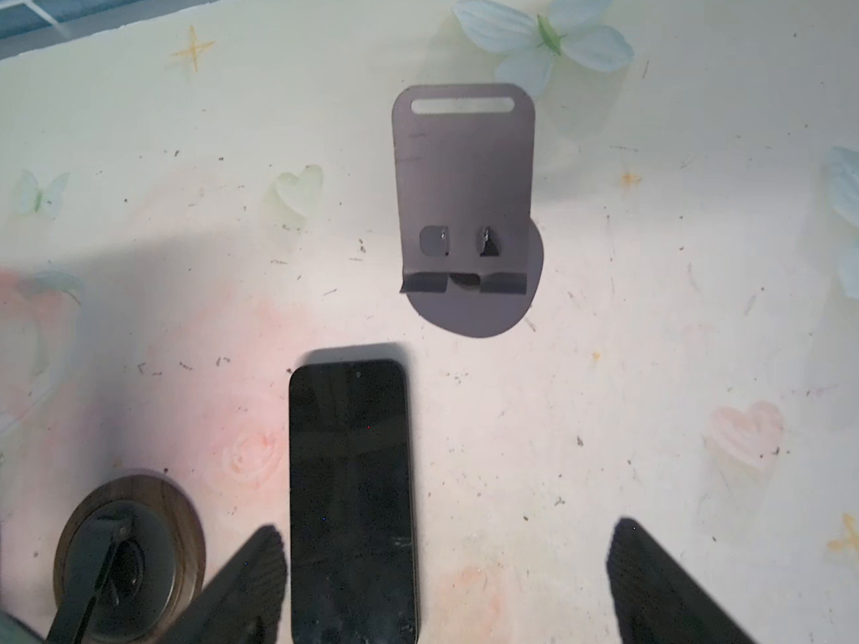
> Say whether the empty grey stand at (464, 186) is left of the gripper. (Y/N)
N
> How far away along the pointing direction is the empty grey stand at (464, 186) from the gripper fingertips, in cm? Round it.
The empty grey stand at (464, 186) is 13 centimetres ahead.
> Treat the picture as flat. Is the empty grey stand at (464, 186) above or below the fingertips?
The empty grey stand at (464, 186) appears above the fingertips in the picture.
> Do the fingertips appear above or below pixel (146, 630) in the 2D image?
In the 2D image, the fingertips are above pixel (146, 630).
